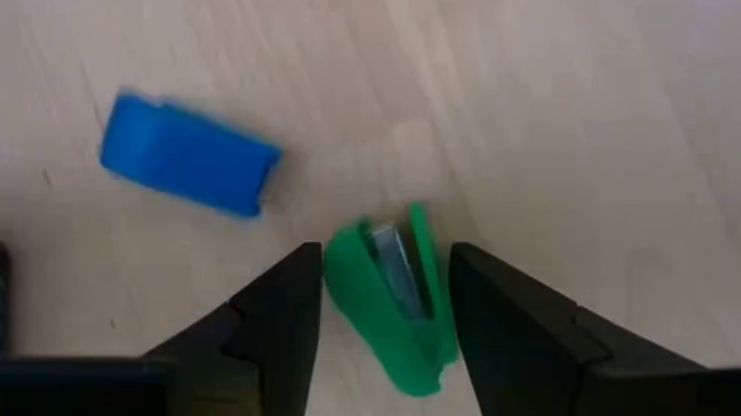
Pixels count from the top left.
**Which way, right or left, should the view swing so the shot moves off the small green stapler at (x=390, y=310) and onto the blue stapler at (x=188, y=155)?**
Left

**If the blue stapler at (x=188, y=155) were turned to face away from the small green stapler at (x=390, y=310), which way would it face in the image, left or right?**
Left

